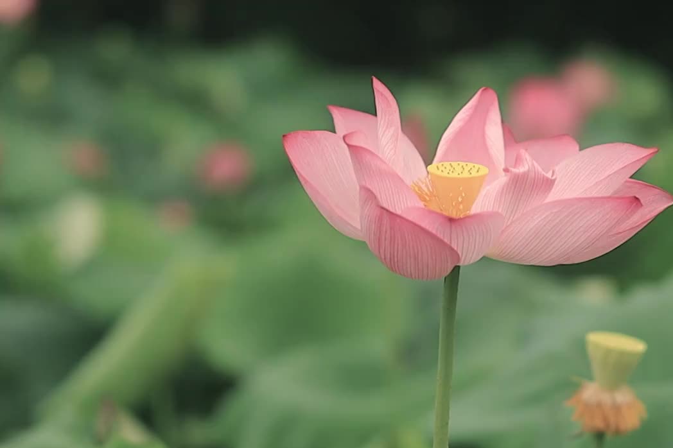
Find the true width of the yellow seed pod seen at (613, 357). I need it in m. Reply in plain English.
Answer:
Close to 0.033 m.
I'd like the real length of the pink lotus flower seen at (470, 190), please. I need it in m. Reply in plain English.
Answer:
About 0.192 m.
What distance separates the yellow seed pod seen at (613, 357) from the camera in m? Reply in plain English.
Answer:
I'd say 0.873 m.
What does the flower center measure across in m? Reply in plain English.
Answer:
About 0.038 m.
